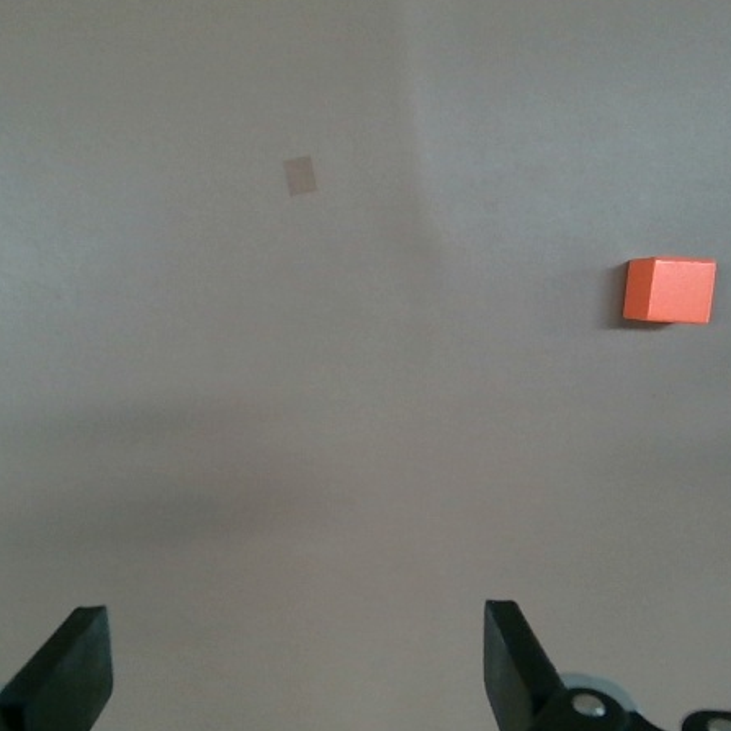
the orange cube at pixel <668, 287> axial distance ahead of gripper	330 millimetres.
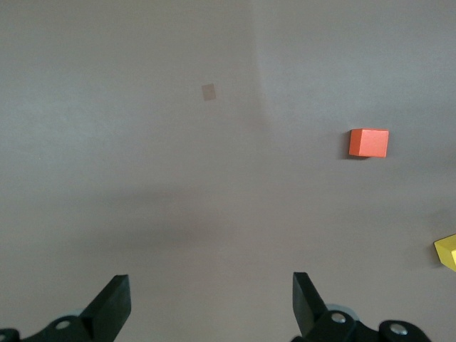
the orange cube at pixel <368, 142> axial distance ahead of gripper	331 millimetres.
